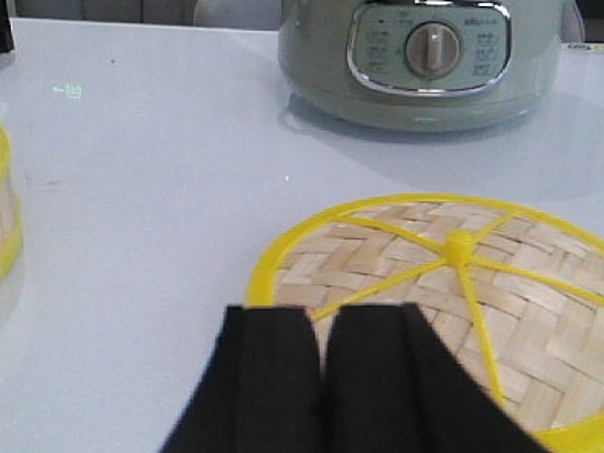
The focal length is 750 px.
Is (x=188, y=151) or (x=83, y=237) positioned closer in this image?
(x=83, y=237)

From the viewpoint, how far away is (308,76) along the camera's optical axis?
60.7 cm

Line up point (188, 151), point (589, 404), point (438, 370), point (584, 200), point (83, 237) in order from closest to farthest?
point (438, 370)
point (589, 404)
point (83, 237)
point (584, 200)
point (188, 151)

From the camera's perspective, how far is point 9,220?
0.447 m

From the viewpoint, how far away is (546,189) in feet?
1.785

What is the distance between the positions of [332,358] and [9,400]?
0.299 m

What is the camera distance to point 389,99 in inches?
22.48

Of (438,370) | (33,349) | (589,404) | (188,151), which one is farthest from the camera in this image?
(188,151)

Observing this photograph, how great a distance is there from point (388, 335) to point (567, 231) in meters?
0.376

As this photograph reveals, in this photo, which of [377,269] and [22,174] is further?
[22,174]

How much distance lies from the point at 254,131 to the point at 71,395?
0.310 meters

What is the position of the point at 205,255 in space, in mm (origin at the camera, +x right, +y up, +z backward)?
(-59, -17, -464)

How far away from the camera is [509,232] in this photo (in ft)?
1.411

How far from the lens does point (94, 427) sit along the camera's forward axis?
1.138 feet

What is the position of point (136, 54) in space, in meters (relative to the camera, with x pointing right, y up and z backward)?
(-0.175, 0.181, -0.789)

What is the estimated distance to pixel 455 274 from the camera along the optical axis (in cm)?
38.2

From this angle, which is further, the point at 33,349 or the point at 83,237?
the point at 83,237

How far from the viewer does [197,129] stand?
2.051 feet

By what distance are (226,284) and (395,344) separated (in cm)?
34.1

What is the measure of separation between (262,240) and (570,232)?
0.187 metres

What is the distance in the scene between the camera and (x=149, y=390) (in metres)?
0.367

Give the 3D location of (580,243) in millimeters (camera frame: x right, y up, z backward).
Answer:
(160, -9, -438)

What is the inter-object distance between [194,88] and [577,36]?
463 millimetres
